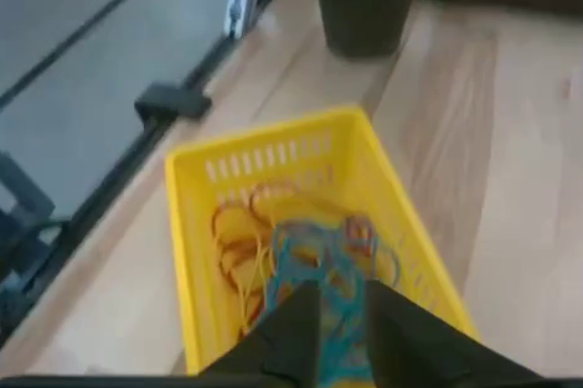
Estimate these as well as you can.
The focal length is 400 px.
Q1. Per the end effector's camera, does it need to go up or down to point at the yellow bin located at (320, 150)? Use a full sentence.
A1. As shown by the wrist cam, the gripper reaches the yellow bin located at (320, 150) in aim by moving up.

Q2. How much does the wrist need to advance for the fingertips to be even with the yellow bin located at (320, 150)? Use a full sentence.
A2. The gripper's remaining advance to be level with the yellow bin located at (320, 150) is 5.9 in.

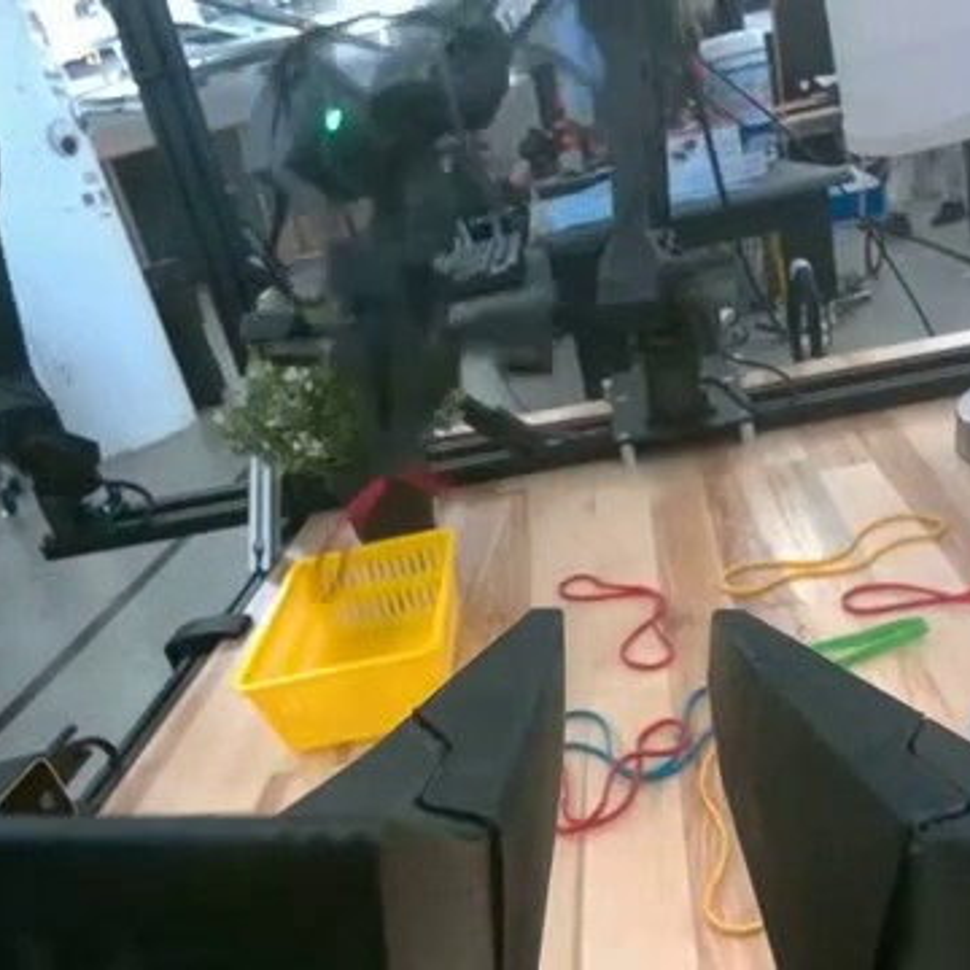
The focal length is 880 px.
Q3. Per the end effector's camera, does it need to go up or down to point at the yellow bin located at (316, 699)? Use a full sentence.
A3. As shown by the wrist cam, the gripper reaches the yellow bin located at (316, 699) in aim by moving down.

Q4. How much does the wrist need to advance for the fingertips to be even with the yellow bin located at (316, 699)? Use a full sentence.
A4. The gripper's remaining advance to be level with the yellow bin located at (316, 699) is 11.6 in.

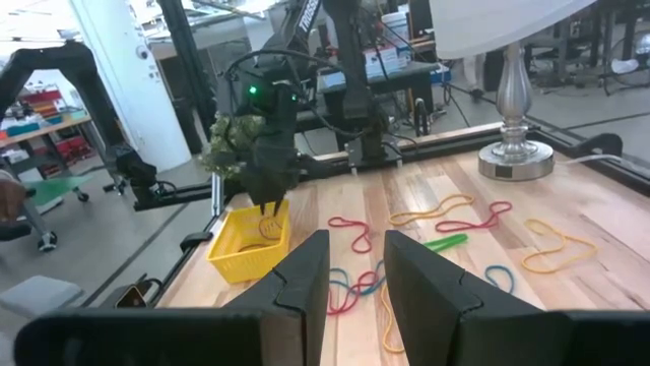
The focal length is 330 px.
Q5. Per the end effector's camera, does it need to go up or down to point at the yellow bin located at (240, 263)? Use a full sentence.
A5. As shown by the wrist cam, the gripper reaches the yellow bin located at (240, 263) in aim by moving down.

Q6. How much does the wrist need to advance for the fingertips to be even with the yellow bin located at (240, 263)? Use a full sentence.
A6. The gripper's remaining advance to be level with the yellow bin located at (240, 263) is 11.6 in.

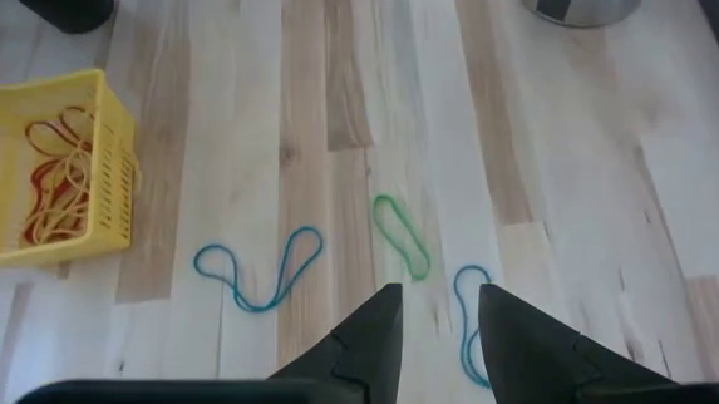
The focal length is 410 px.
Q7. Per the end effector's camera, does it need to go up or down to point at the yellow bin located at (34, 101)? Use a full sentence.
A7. As shown by the wrist cam, the gripper reaches the yellow bin located at (34, 101) in aim by moving up.

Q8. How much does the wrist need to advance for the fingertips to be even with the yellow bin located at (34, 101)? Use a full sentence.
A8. The gripper's remaining advance to be level with the yellow bin located at (34, 101) is 10.2 in.

